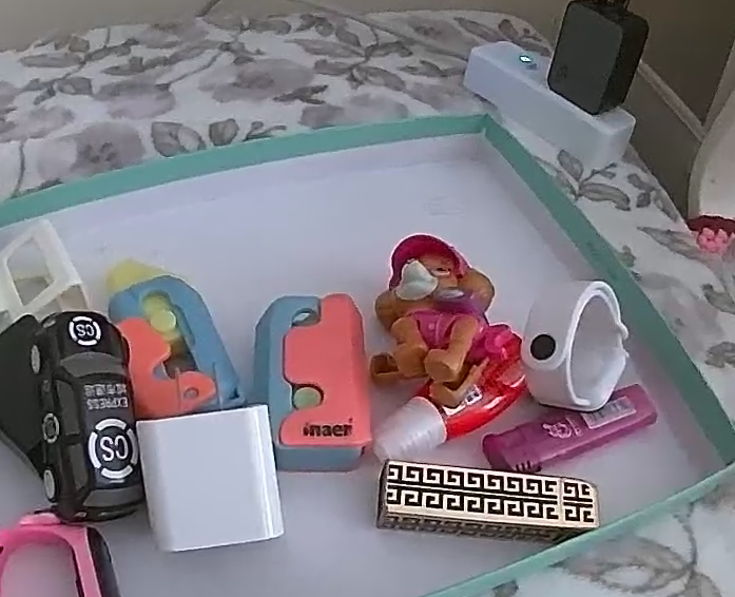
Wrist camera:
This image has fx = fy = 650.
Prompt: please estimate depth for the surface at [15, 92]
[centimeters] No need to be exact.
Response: 41

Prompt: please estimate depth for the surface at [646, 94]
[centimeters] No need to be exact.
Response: 50

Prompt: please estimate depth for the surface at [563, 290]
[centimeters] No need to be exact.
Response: 24

